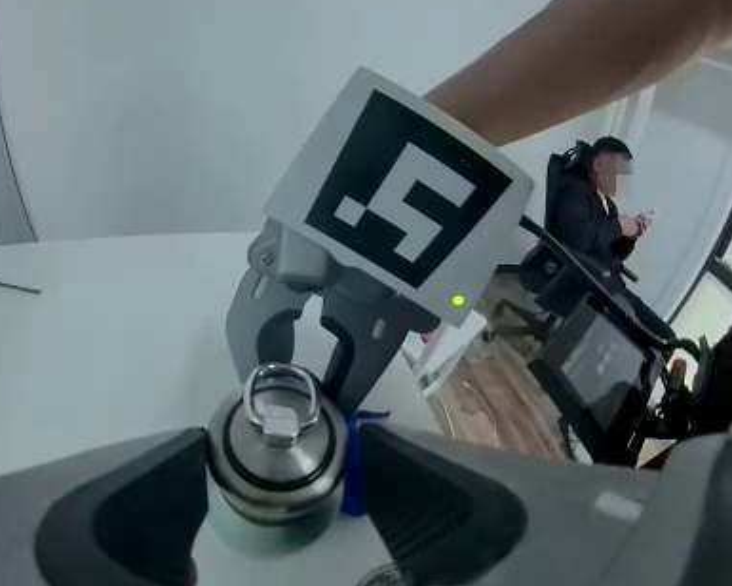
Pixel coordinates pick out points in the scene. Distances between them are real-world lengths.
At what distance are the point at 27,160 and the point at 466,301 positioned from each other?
1.367 metres

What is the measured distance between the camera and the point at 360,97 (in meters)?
0.078

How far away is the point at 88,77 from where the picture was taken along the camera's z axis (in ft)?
1.709

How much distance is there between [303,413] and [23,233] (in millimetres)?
1311

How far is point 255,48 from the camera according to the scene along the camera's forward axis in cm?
81.1

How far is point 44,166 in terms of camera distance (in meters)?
0.558

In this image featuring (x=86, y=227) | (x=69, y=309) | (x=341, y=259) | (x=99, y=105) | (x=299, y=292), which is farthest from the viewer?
(x=86, y=227)

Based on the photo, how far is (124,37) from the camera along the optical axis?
1.733 feet

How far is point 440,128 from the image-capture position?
82 mm

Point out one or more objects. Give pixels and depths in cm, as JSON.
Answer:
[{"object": "steel drink bottle", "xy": [276, 453], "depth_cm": 8.7}]

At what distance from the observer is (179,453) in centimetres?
6.1

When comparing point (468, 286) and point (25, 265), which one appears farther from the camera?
point (25, 265)

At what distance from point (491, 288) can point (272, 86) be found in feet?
6.640

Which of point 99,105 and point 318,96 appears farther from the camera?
point 318,96

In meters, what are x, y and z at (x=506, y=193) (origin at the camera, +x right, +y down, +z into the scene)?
(0.047, -0.031, 0.091)

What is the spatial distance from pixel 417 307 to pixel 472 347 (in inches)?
67.88

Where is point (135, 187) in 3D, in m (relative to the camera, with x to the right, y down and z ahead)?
(-0.867, -0.425, 0.828)

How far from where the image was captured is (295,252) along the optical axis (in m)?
0.107
